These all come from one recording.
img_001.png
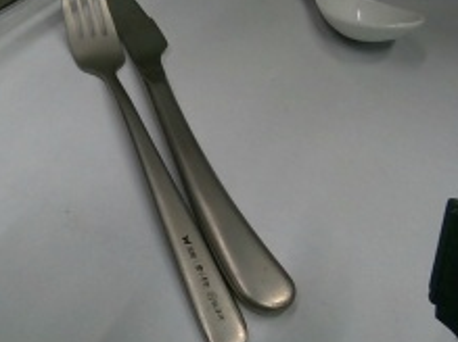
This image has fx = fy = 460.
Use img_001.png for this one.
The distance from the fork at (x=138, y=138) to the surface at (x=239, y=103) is 0.052 meters.
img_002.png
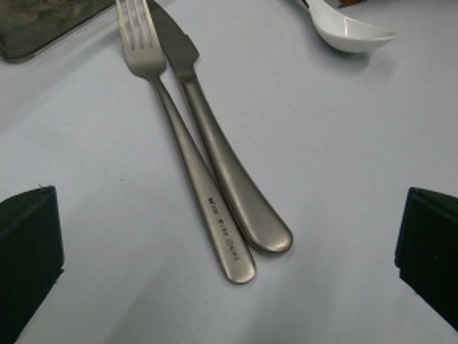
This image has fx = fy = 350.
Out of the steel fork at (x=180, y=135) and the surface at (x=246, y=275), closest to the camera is the surface at (x=246, y=275).
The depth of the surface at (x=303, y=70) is 0.228 meters.
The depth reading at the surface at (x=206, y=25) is 0.248 meters.
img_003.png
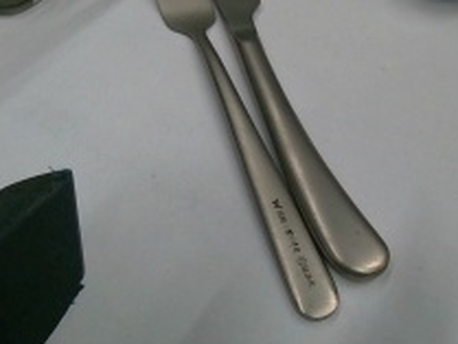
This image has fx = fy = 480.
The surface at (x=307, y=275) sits 0.139 meters from the camera.
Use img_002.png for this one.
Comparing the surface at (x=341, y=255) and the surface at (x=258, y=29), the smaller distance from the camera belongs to the surface at (x=341, y=255).
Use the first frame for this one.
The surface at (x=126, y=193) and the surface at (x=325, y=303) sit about 0.077 meters from each other.
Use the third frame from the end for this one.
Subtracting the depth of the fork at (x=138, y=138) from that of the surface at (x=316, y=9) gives 0.094 meters.
